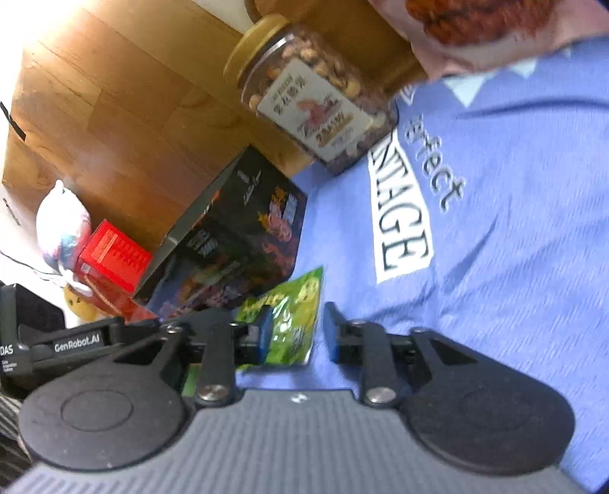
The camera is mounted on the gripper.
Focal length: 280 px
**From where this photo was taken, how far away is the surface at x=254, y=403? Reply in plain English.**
From where the picture was taken, the surface at x=254, y=403 is about 54 mm away.

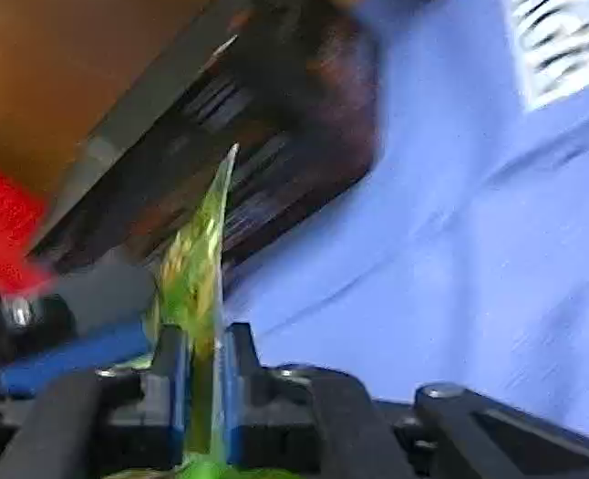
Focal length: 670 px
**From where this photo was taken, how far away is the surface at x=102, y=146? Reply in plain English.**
From where the picture was taken, the surface at x=102, y=146 is about 460 mm away.

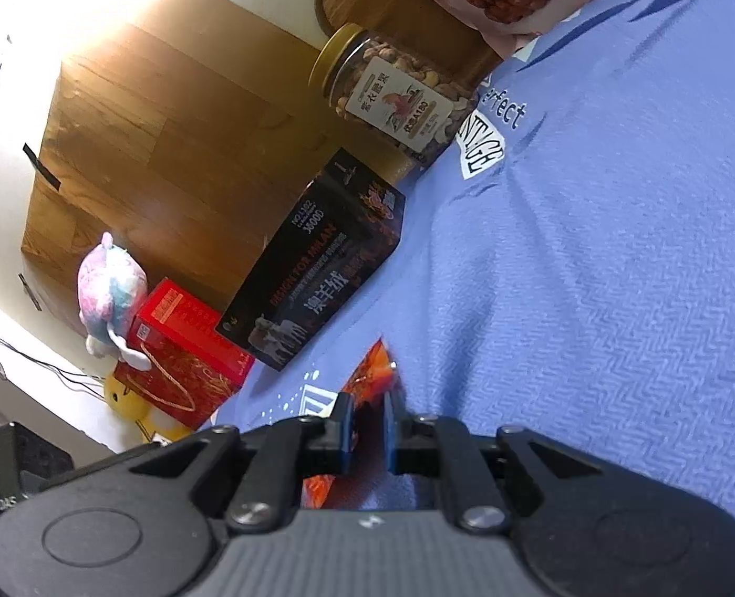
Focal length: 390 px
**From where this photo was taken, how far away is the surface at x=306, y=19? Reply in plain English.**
From where the picture was taken, the surface at x=306, y=19 is about 377 mm away.

